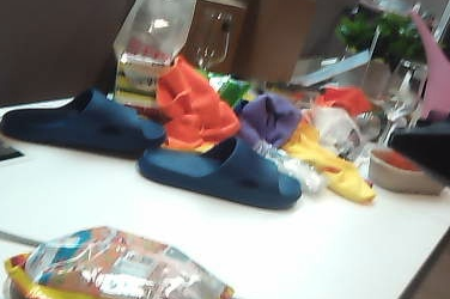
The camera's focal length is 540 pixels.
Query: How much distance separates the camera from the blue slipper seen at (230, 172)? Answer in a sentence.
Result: The camera is 868 millimeters from the blue slipper seen at (230, 172).
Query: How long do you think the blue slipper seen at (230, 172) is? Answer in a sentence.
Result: It comes to about 254 millimeters.
